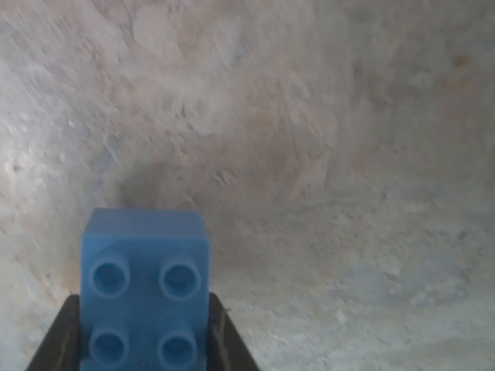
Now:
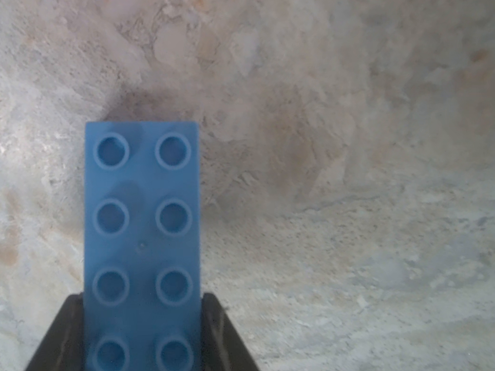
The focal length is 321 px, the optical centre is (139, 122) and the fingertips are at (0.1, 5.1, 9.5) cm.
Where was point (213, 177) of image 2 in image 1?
[190, 173]
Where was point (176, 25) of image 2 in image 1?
[158, 6]
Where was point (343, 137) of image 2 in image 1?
[325, 138]
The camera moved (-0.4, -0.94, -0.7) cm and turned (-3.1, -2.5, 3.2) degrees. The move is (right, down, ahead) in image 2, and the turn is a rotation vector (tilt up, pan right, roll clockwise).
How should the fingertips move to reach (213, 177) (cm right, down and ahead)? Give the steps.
Same point in image 1: (190, 173)
Lens distortion: small
With the camera's turn undone = (190, 173) rotated by (3.1, 2.5, -3.2) degrees = (206, 152)
Parallax in y = 152 − 177 = -25 px
Pixels from centre = 152 − 122 = 30 px
Depth = (focal length × move down − pixels from centre × move ahead) / parallax = (321 × (-0.94) − 30 × (-0.7)) / (-25) = (-301.74 − (-21)) / (-25) = -280.74 / (-25) = 11.2 cm
Right of the camera = (x − centre x) × depth / focal length = (213 − 139) × 11.2 / 321 = 2.6 cm
Down from the camera = (y − centre y) × depth / focal length = (177 − 122) × 11.2 / 321 = 1.9 cm
From the fingertips = (right, down, depth) − fingertips = (2.6, 1.9, 11.2) − (0.1, 5.1, 9.5) = (2.5, -3.2, 1.7) cm
Would the fingertips close on that exact spot? no
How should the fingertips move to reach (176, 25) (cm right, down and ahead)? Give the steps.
Same point in image 1: (158, 6)
Lens distortion: small
With the camera's turn undone = (158, 6) rotated by (3.1, 2.5, -3.2) degrees = (165, -16)
Parallax in y = -16 − 25 = -41 px
Pixels from centre = -16 − 122 = -138 px
Depth = (focal length × move down − pixels from centre × move ahead) / parallax = (321 × (-0.94) − (-138) × (-0.7)) / (-41) = (-301.74 − 96.6) / (-41) = -398.34 / (-41) = 9.7 cm
Right of the camera ≈ 1.1 cm
Down from the camera ≈ -2.7 cm
From the fingertips = (right, down, depth) − fingertips = (1.1, -2.7, 9.7) − (0.1, 5.1, 9.5) = (1.0, -7.8, 0.2) cm
Would the fingertips close on that exact spot? no
